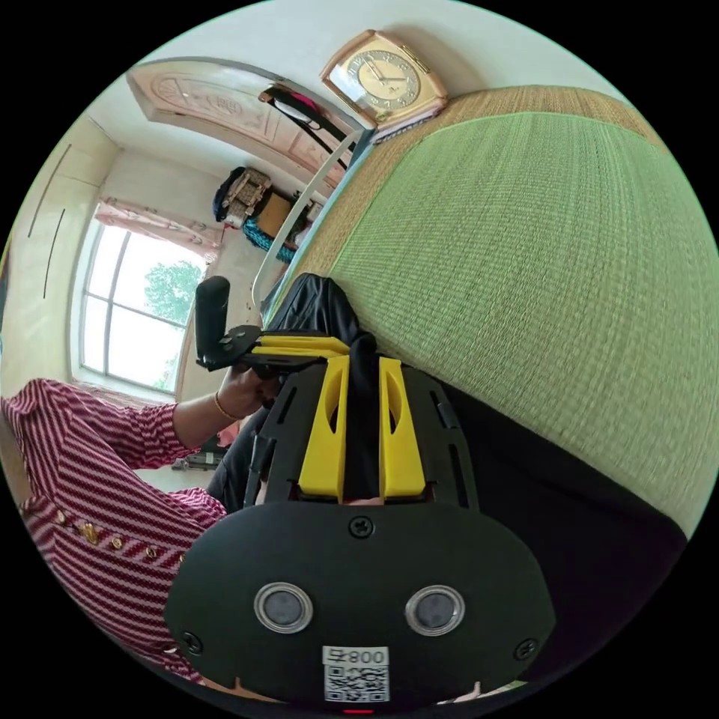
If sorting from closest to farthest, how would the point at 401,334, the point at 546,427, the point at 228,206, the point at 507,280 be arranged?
1. the point at 546,427
2. the point at 507,280
3. the point at 401,334
4. the point at 228,206

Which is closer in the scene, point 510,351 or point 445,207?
point 510,351

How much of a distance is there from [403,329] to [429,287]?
90 millimetres

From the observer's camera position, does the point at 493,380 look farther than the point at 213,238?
No

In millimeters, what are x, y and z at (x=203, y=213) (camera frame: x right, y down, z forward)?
(-2563, -2412, 2269)

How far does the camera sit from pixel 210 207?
2255 mm

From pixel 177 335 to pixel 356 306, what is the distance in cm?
462.9

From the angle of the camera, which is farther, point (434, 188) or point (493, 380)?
point (434, 188)

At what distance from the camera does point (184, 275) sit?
107.65 inches

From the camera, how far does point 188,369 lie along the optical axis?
3.45 meters

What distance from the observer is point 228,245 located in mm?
2751

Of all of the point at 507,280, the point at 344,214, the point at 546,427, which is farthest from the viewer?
the point at 344,214

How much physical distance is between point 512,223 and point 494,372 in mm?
260

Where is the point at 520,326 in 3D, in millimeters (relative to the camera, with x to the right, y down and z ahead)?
(202, -50, 226)

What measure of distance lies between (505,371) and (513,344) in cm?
3.7

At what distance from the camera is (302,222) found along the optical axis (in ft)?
7.42

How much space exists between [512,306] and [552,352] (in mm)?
82

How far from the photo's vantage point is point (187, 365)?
3.41 meters

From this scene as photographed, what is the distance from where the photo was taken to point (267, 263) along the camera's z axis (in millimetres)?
975

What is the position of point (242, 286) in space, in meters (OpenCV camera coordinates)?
(-2.141, -1.381, 3.230)

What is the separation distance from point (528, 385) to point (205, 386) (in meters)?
5.02

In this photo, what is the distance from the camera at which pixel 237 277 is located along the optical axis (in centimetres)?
311.1

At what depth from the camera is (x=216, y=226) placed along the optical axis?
8.172ft
